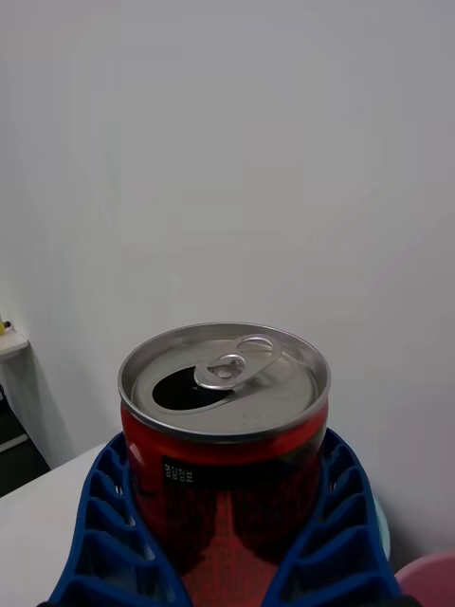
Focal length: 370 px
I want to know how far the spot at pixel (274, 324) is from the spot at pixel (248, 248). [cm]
8.0 cm
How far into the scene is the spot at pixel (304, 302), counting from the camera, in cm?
33.1 cm
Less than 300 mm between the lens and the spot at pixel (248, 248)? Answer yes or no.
No
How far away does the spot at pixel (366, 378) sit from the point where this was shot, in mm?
304 mm
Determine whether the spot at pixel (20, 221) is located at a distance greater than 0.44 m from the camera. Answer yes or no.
Yes
